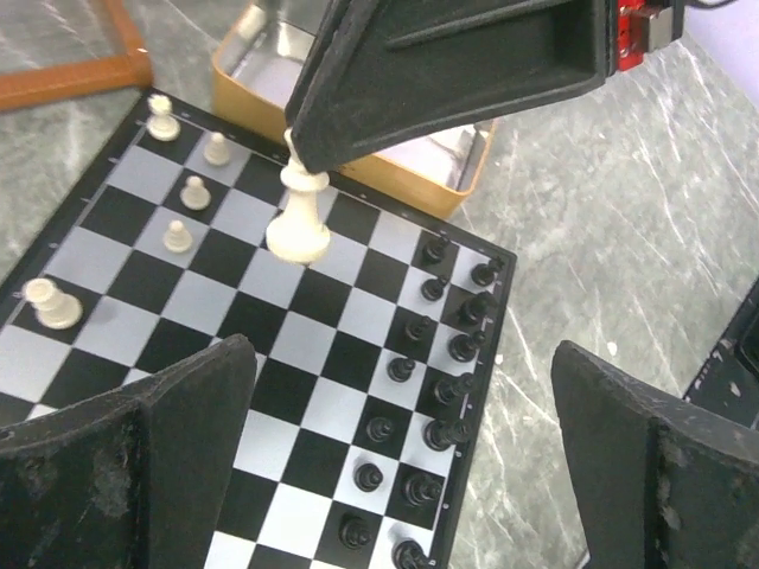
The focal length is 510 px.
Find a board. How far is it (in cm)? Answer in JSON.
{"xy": [324, 314], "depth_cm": 32.3}
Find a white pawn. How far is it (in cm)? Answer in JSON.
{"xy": [58, 307], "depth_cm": 26.2}
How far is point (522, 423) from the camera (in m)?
0.36
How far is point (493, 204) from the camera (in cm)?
42.3
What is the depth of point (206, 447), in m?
0.12
